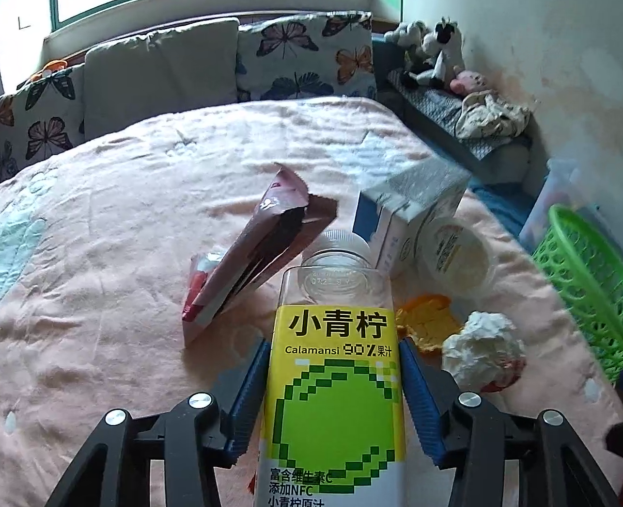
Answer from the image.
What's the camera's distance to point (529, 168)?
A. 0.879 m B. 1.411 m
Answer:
A. 0.879 m
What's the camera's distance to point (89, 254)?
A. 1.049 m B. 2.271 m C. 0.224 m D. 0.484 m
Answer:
C. 0.224 m
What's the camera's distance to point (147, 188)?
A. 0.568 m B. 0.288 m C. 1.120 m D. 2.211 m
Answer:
B. 0.288 m
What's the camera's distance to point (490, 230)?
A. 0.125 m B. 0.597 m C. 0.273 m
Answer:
C. 0.273 m
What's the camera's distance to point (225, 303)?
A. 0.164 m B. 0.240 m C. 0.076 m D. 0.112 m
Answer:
A. 0.164 m
